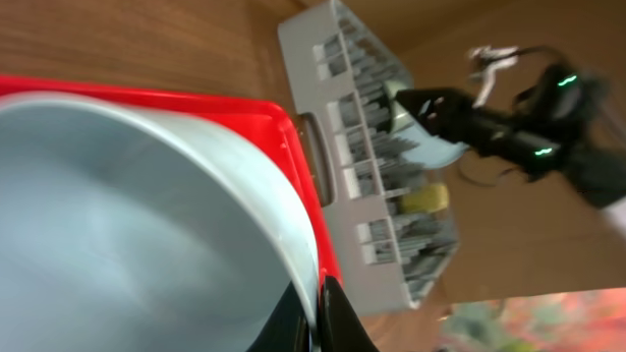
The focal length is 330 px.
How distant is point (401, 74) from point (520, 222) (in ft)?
1.70

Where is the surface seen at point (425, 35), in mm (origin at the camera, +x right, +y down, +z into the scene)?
(316, -395, 915)

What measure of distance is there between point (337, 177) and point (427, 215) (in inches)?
12.14

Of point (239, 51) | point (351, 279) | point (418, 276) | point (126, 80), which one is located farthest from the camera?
point (418, 276)

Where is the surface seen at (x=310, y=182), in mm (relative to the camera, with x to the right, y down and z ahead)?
(-3, 9, 473)

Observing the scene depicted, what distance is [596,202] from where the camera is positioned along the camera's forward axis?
368 millimetres

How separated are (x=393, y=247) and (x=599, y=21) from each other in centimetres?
77.8

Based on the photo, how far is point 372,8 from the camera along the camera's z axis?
0.74 meters

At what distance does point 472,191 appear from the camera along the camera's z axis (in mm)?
948

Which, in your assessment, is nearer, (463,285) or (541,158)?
(541,158)

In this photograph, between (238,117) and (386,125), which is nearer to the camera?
(238,117)

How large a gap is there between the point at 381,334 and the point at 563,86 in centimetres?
47.2

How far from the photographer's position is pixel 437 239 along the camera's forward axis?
755mm

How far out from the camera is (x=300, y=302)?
0.07 metres

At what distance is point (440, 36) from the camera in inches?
36.79

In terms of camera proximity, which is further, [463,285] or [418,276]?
[463,285]

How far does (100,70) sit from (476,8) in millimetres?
889

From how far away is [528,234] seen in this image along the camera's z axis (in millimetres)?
883

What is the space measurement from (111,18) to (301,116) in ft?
0.95

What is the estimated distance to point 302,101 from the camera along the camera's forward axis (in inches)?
20.50

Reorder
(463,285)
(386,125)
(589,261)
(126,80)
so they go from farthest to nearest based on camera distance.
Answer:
(463,285) → (589,261) → (386,125) → (126,80)

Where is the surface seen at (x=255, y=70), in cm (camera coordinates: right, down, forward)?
(-8.0, -14.8, 46.3)

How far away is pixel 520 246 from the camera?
0.89 meters
